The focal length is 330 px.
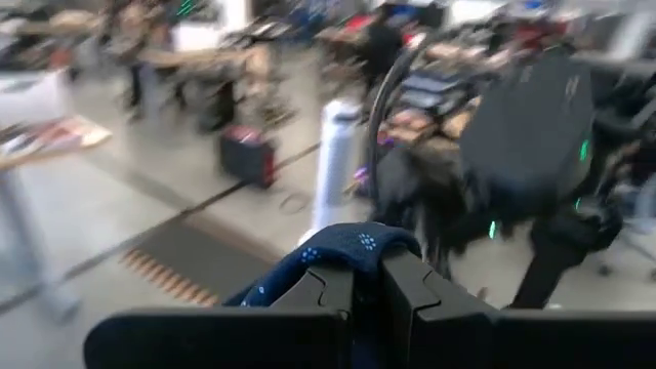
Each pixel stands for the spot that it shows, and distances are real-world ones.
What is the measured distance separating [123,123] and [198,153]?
1.234 m

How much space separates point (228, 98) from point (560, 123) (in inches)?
151.64

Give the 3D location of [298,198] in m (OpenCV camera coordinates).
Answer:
(-0.257, 0.091, 2.723)

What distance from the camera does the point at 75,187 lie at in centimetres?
253.1

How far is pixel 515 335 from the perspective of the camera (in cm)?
3.4

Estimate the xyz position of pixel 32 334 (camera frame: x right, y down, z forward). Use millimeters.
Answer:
(-1314, 651, 1451)

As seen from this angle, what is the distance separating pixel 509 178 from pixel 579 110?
0.163 feet

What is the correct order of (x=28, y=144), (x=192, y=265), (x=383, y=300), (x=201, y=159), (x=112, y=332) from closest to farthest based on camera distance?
(x=112, y=332), (x=383, y=300), (x=28, y=144), (x=192, y=265), (x=201, y=159)

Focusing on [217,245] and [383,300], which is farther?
[217,245]

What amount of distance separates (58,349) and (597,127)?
6.320ft

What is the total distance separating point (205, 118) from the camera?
147.35 inches

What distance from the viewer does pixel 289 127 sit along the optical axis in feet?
13.377

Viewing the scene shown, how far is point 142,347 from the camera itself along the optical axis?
0.116 feet

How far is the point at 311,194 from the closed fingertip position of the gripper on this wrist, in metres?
2.713

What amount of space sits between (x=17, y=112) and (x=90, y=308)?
93.6 centimetres

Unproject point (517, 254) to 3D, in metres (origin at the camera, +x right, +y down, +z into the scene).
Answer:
(1.365, 0.493, 2.408)

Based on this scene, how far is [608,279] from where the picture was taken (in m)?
2.232

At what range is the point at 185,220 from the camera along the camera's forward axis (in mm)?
2294

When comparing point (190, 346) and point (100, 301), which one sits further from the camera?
point (100, 301)

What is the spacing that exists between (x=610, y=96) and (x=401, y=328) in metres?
0.247

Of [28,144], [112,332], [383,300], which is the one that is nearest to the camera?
[112,332]

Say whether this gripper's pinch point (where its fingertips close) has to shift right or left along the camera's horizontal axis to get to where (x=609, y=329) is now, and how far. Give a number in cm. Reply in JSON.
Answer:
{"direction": "right", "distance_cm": 1.8}

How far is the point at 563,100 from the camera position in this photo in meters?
0.176

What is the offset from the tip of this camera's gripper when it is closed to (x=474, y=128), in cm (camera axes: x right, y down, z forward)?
(7.5, -5.4, 8.6)

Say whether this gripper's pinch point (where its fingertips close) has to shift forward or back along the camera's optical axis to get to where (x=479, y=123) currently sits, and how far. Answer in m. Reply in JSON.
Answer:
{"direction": "forward", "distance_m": 0.085}

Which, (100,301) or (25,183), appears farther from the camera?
(25,183)

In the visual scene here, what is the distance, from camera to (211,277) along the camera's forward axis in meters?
1.857
